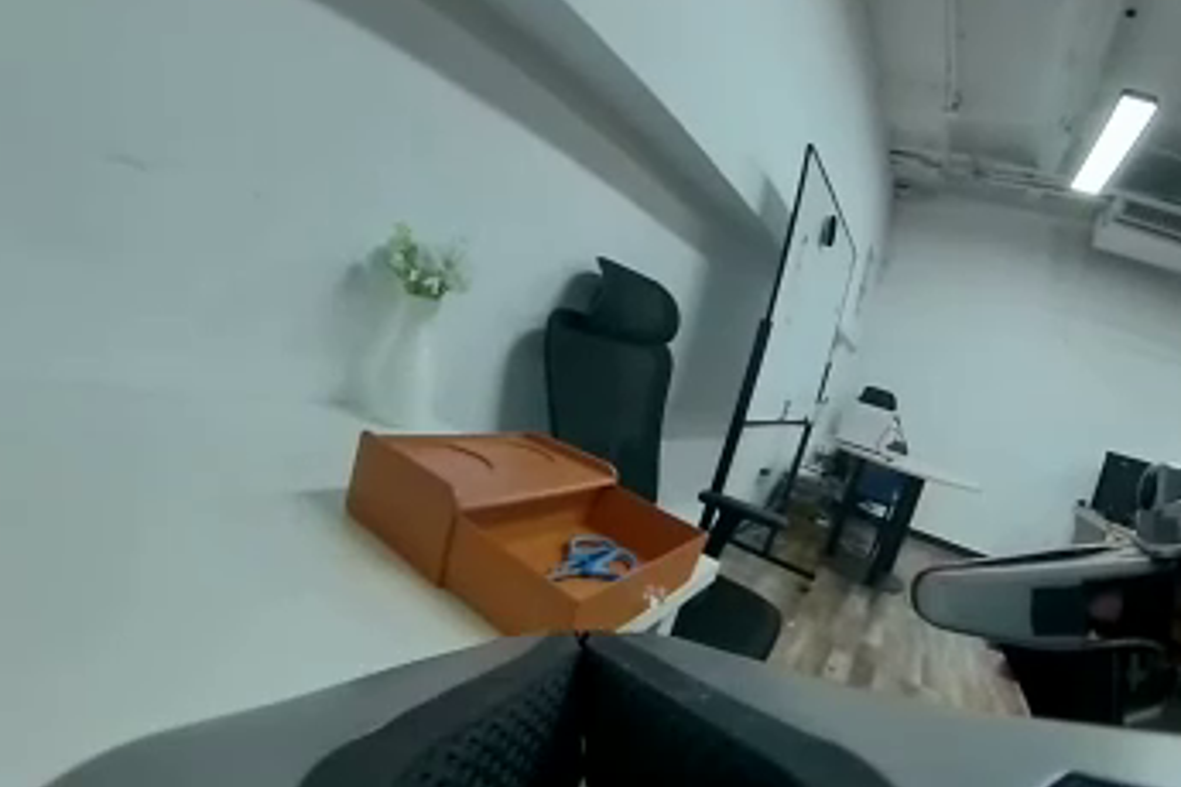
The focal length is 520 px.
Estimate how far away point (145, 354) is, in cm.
56.4
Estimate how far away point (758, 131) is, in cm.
151.0
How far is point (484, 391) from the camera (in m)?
1.111
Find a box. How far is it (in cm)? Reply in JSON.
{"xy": [480, 508], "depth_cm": 40.9}
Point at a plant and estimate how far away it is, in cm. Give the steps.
Location: (426, 272)
Edges: (385, 250), (468, 283)
Size in pixels = sqrt((468 - 385)^2 + (283 - 250)^2) = 89 px
Real size ≈ 14.0 cm
Distance = focal length * real size / size in pixels = 520 * 14.0 / 89 = 81.8 cm
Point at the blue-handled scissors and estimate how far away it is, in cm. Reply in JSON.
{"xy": [593, 556], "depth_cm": 49.9}
